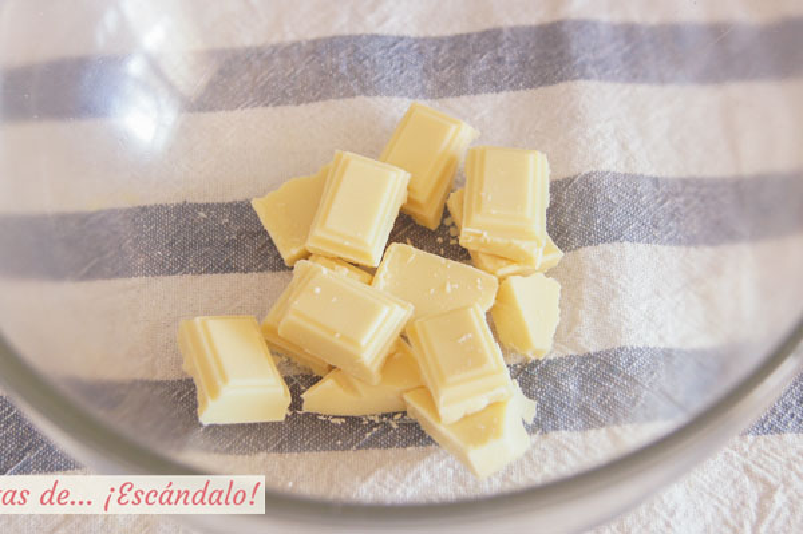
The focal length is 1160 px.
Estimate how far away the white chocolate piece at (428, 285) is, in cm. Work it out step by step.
Edges: (376, 269), (490, 308)
Real size ≈ 3.5 cm
Size in pixels = √((490 − 376)² + (308 − 269)²) = 120 px
Distance = focal length × real size ÷ size in pixels = 1160 × 3.5 ÷ 120 = 33.8 cm
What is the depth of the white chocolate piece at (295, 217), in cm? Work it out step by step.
Edges: (252, 207), (330, 167)
Real size ≈ 2.7 cm
Size in pixels = √((330 − 252)² + (207 − 167)²) = 88 px
Distance = focal length × real size ÷ size in pixels = 1160 × 2.7 ÷ 88 = 35.6 cm
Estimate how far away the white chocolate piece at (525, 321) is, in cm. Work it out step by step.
Edges: (531, 274), (530, 359)
Real size ≈ 2.5 cm
Size in pixels = √((531 − 530)² + (359 − 274)²) = 85 px
Distance = focal length × real size ÷ size in pixels = 1160 × 2.5 ÷ 85 = 34.1 cm
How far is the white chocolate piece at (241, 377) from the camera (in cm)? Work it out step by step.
Edges: (180, 323), (284, 419)
Real size ≈ 4.0 cm
Size in pixels = √((284 − 180)² + (419 − 323)²) = 142 px
Distance = focal length × real size ÷ size in pixels = 1160 × 4.0 ÷ 142 = 32.7 cm
